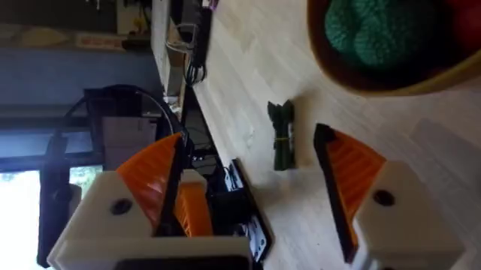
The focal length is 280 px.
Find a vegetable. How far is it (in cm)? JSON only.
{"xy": [282, 135], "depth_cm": 40.2}
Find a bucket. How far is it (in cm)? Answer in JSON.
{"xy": [421, 86], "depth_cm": 13.0}
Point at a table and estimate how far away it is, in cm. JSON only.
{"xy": [248, 68], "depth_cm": 54.9}
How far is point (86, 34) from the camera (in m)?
2.824
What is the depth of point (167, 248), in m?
0.112
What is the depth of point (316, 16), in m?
0.206
